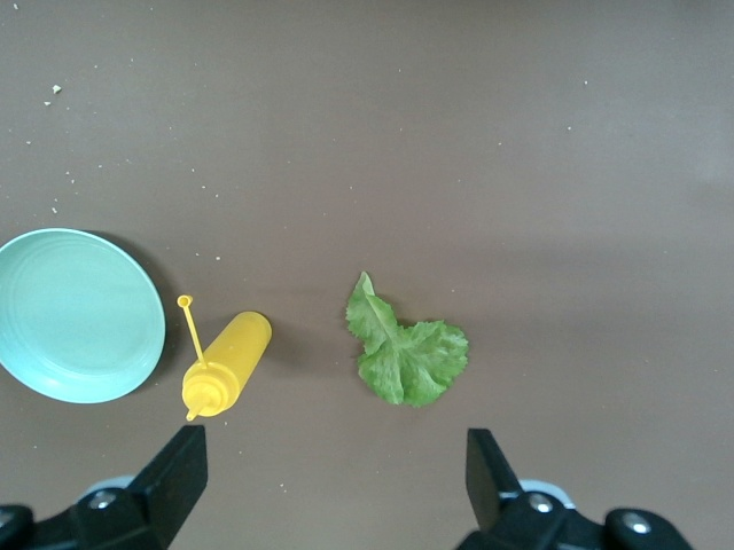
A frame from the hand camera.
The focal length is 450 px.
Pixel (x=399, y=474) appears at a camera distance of 55.1 cm.
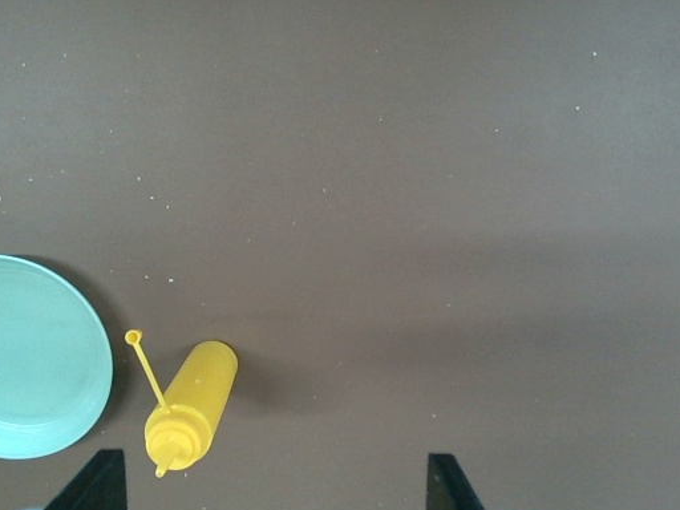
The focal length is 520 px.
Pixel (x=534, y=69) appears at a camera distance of 45.8 cm.
